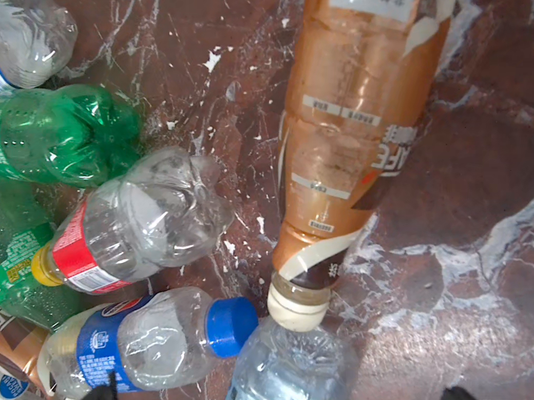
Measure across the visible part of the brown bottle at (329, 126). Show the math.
Real size ≈ 5.3 cm
Opposite edges: (284, 114), (410, 147)
Apparent size = √((410 - 284)² + (147 - 114)²) = 130 px
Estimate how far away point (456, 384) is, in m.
0.18
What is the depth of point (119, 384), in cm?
22.0
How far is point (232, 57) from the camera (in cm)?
21.6
